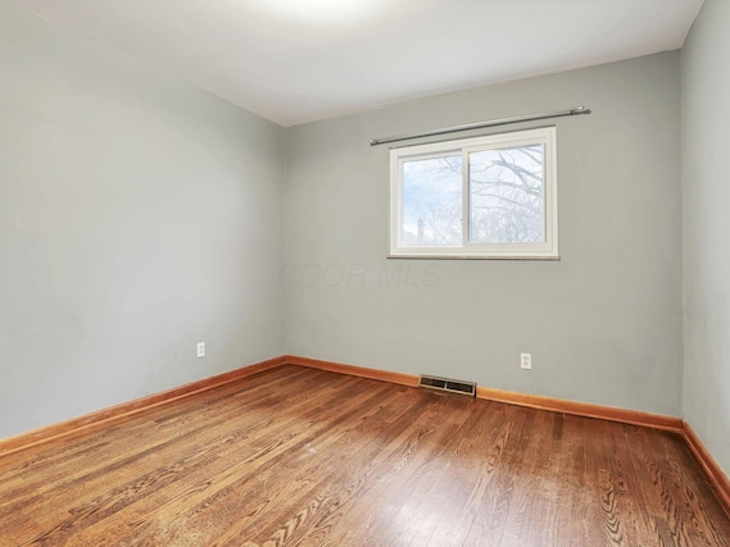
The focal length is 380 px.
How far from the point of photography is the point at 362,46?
8.06 ft

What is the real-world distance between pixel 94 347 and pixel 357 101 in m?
2.74

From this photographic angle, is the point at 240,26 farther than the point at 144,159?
No

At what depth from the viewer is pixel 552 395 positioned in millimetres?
2774

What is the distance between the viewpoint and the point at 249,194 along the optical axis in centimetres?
355

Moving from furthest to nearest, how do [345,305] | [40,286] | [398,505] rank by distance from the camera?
[345,305] > [40,286] > [398,505]

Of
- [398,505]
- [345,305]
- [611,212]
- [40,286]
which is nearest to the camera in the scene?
[398,505]

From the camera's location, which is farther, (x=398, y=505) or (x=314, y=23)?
(x=314, y=23)

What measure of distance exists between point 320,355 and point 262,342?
1.90ft

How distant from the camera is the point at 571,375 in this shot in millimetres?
2730

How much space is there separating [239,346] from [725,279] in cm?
334

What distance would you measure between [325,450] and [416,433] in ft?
1.94

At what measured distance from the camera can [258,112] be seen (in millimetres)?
3571

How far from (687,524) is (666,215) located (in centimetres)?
177

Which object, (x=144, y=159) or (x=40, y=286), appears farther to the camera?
(x=144, y=159)

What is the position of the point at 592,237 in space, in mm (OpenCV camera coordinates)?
(1564, -247, 2665)

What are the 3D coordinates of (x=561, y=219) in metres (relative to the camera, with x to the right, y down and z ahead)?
(1.40, -0.38, 2.75)

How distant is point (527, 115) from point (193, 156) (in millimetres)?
2589

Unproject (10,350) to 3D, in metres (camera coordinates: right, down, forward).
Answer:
(-1.93, 0.42, 2.05)

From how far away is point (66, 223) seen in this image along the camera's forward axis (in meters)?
2.27

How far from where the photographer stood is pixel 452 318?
10.3 feet

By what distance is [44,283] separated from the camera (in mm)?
2176

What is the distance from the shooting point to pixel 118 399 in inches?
100
